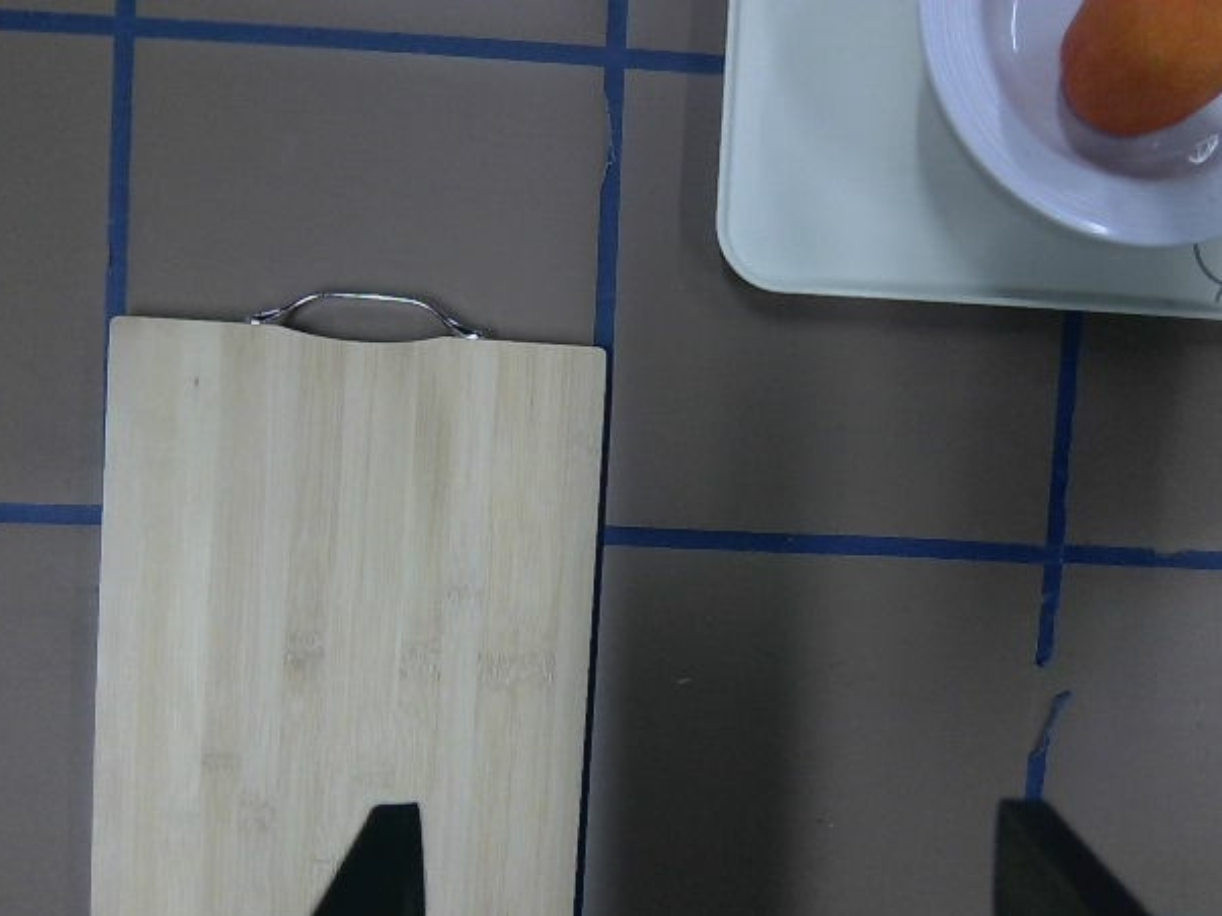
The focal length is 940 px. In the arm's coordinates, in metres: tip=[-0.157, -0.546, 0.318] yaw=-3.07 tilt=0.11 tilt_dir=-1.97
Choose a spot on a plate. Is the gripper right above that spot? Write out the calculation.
Plate: pixel (1182, 183)
Going straight down, the gripper lands at: (626, 594)
Error right in the picture ~ 0.268 m
Error up in the picture ~ 0.196 m
Picture right, in the arm's axes = (cos(yaw), sin(yaw)) = (cos(-3.07), sin(-3.07)) = (-0.997, -0.072)
Picture up, in the arm's axes = (-sin(yaw), cos(yaw)) = (0.072, -0.997)
Move = error right * picture right + error up * picture up = 0.268 * (-0.997, -0.072) + 0.196 * (0.072, -0.997) = (-0.253, -0.215) m
Goal = tip + move = (-0.157, -0.546) + (-0.253, -0.215) = (-0.410, -0.761) m
Distance to move = sqrt((-0.253)**2 + (-0.215)**2) = 0.332 m
Lined up (within 0.02 m)? 0.332 >= 0.02, so no
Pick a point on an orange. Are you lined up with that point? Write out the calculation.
Orange: pixel (1146, 61)
Going straight down, the gripper lands at: (626, 594)
Error right in the picture ~ 0.220 m
Error up in the picture ~ 0.233 m
Picture right, in the arm's axes = (cos(yaw), sin(yaw)) = (cos(-3.07), sin(-3.07)) = (-0.997, -0.072)
Picture up, in the arm's axes = (-sin(yaw), cos(yaw)) = (0.072, -0.997)
Move = error right * picture right + error up * picture up = 0.220 * (-0.997, -0.072) + 0.233 * (0.072, -0.997) = (-0.203, -0.248) m
Goal = tip + move = (-0.157, -0.546) + (-0.203, -0.248) = (-0.360, -0.794) m
Distance to move = sqrt((-0.203)**2 + (-0.248)**2) = 0.320 m
Lined up (within 0.02 m)? 0.320 >= 0.02, so no
